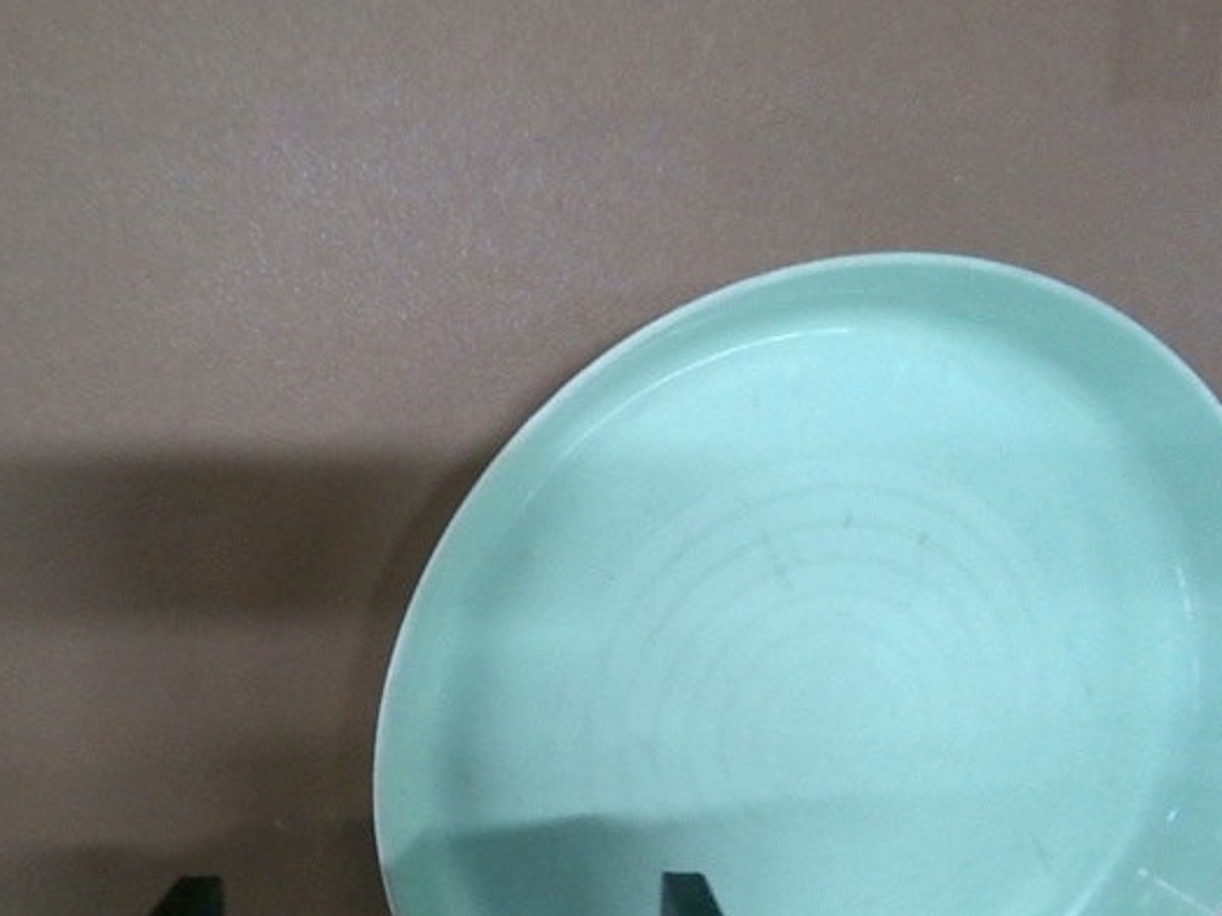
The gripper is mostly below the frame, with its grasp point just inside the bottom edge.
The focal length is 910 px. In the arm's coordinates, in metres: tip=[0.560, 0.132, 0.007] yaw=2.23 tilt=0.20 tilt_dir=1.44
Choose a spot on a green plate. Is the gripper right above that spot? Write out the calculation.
Green plate: at (835, 608)
Spot straight below the gripper: (439, 894)
Error right in the image ≈ 0.079 m
Error up in the image ≈ 0.049 m
Image right, in the arm's axes = (cos(yaw), sin(yaw)) = (cos(2.23), sin(2.23)) = (-0.612, 0.790)
Image up, in the arm's axes = (-sin(yaw), cos(yaw)) = (-0.790, -0.612)
Move = error right × image right + error up × image up = 0.079 × (-0.612, 0.790) + 0.049 × (-0.790, -0.612) = (-0.087, 0.032) m
Target = tip + move = (0.560, 0.132) + (-0.087, 0.032) = (0.473, 0.164) m
Length of the move = √((-0.087)² + 0.032²) = 0.093 m
Lined up (within 0.02 m)? 0.093 ≥ 0.02, so no
